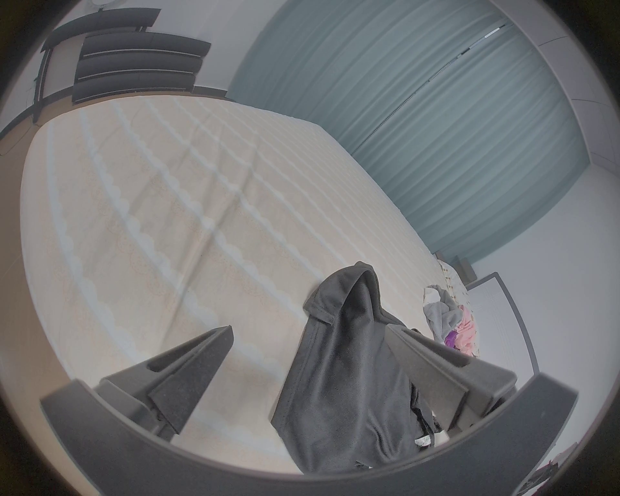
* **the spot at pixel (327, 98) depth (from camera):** 116.6 cm
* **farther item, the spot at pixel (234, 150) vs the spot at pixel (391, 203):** The spot at pixel (391, 203)
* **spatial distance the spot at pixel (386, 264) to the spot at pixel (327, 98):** 154.2 cm
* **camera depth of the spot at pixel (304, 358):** 17.5 cm
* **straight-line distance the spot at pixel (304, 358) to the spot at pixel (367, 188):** 83.7 cm
